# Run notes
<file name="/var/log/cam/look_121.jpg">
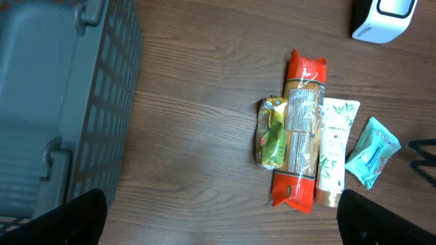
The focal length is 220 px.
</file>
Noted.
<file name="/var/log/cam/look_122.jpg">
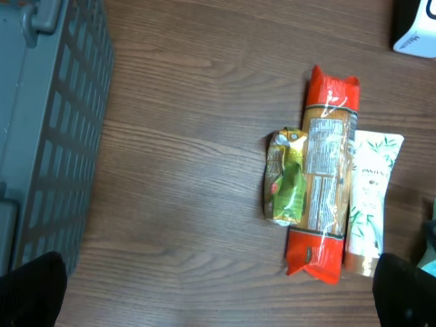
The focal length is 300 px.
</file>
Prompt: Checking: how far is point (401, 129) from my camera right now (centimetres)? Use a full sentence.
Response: The distance between the camera and point (401, 129) comes out to 47.7 cm.

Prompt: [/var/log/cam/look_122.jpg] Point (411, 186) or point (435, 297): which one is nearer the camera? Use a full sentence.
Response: Of point (411, 186) and point (435, 297), the one in front from the camera's view is point (435, 297).

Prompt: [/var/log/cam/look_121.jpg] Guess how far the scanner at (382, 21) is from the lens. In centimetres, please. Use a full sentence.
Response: Measured from the camera, the scanner at (382, 21) is 42.9 cm away.

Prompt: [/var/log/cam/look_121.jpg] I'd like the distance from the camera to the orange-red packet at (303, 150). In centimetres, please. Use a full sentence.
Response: Relative to the camera, the orange-red packet at (303, 150) sits at a depth of 40.7 cm.

